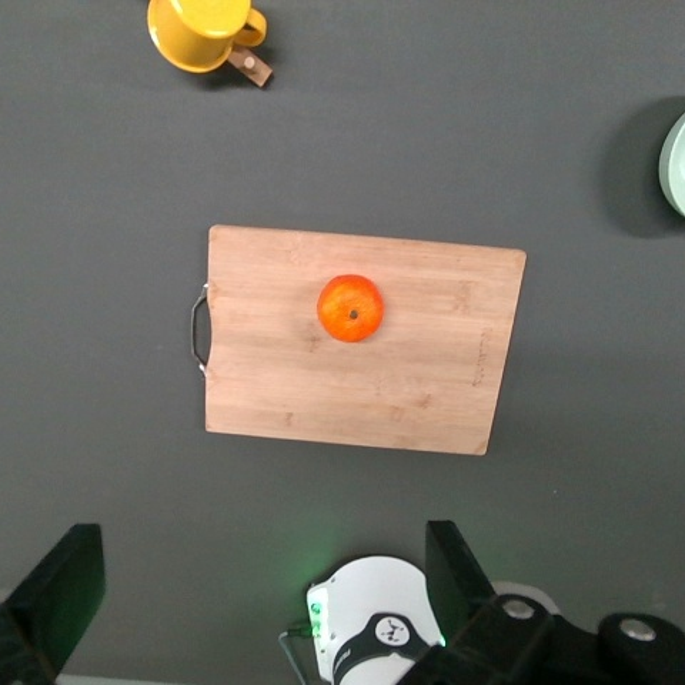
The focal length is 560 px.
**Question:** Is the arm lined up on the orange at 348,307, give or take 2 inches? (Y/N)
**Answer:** N

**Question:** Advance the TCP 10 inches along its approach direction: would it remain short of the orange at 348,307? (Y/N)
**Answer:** Y

